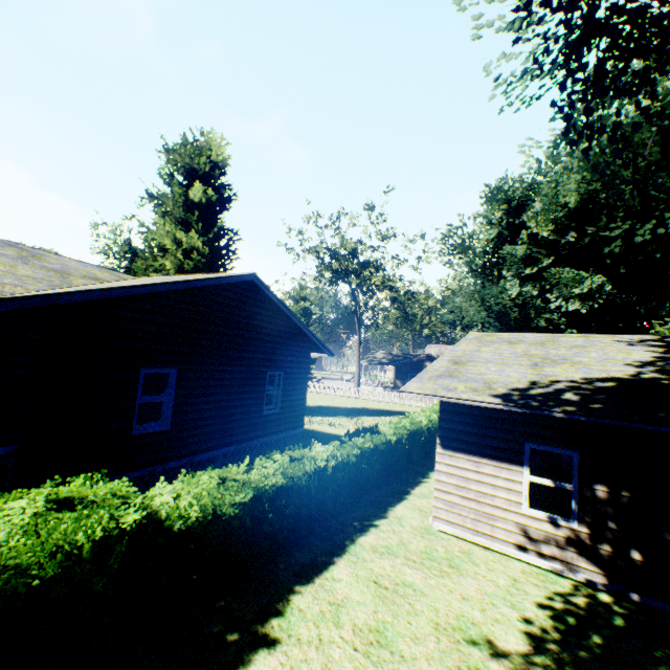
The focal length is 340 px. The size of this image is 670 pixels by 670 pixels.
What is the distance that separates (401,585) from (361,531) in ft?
6.76

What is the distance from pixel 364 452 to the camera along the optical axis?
33.9ft

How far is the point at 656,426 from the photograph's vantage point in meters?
5.77

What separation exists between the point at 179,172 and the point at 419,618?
90.1 feet

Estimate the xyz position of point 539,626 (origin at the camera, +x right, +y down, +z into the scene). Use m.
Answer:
(3.47, 4.95, 5.69)

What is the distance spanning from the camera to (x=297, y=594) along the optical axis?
5.95 metres

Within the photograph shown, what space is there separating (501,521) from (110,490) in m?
8.19

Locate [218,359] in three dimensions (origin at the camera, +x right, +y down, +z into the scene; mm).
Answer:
(-3599, 758, 10328)

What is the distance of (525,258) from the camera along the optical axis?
19344mm

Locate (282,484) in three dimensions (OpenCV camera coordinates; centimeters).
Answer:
(-112, 317, 712)

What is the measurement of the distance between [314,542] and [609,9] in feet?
40.4

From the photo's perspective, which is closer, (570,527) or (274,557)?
(274,557)

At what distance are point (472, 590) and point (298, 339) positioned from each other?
1019cm

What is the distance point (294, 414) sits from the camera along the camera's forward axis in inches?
567

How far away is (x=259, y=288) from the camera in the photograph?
11.3 m

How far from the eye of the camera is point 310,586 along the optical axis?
20.2 feet

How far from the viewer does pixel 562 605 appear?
6.28 meters

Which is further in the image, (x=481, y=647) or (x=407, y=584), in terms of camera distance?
(x=407, y=584)

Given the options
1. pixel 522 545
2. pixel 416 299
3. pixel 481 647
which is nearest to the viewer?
pixel 481 647

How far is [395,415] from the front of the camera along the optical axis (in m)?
29.3

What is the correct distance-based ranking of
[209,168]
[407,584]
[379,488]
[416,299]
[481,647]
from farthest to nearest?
[416,299], [209,168], [379,488], [407,584], [481,647]

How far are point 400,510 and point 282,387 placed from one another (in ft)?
20.4

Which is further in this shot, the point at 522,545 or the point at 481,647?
the point at 522,545
